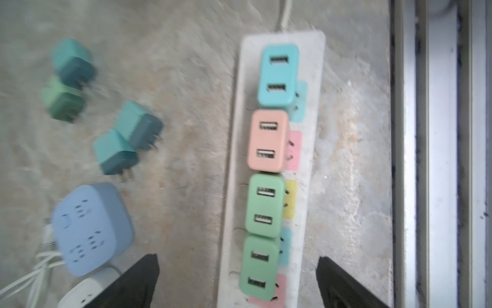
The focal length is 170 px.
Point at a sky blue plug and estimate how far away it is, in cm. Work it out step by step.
Position in the image: (278, 74)
Edge pixels: (260, 74), (297, 77)
Size in the image = sqrt((297 - 260)^2 + (77 - 74)^2) = 37 px
True size: about 2.5 cm
Distance from the camera = focal length * true size / size in the image = 170 * 2.5 / 37 = 11.5 cm
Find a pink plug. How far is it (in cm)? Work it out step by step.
Position in the image: (267, 141)
Edge pixels: (249, 138), (288, 142)
Size in the image = sqrt((288 - 249)^2 + (142 - 138)^2) = 39 px
True size: about 2.8 cm
Distance from the camera = focal length * true size / size in the image = 170 * 2.8 / 39 = 12.2 cm
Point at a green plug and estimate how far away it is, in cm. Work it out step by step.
Position in the image: (259, 267)
Edge pixels: (241, 265), (278, 270)
Size in the image = sqrt((278 - 241)^2 + (270 - 265)^2) = 37 px
True size: about 2.6 cm
Distance from the camera = focal length * true size / size in the image = 170 * 2.6 / 37 = 11.9 cm
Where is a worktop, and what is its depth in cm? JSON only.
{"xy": [186, 79], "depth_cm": 22.0}
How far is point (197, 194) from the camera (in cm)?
21.7
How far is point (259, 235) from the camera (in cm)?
12.6
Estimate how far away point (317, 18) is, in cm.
18.3
